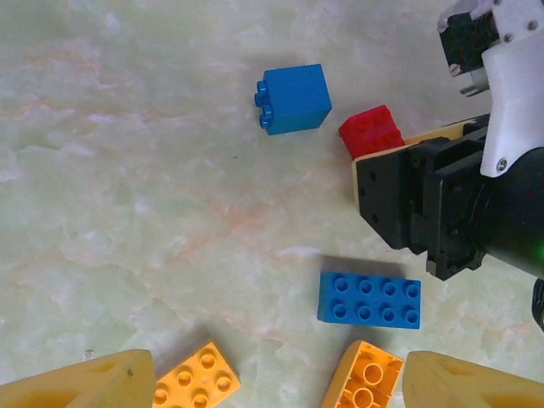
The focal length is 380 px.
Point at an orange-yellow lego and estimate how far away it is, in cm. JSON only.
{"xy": [355, 402], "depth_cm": 23.2}
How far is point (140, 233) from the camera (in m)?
0.241
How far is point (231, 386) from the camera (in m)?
0.216
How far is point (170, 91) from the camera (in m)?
0.257
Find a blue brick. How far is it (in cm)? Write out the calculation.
Location: (292, 97)
Endpoints: (255, 104), (328, 93)
Span in pixels = √((328 - 255)² + (104 - 93)²) = 74 px
Physical span ≈ 5.0 cm
Depth = focal length · physical span / span in pixels = 380 · 5.0 / 74 = 25.7 cm
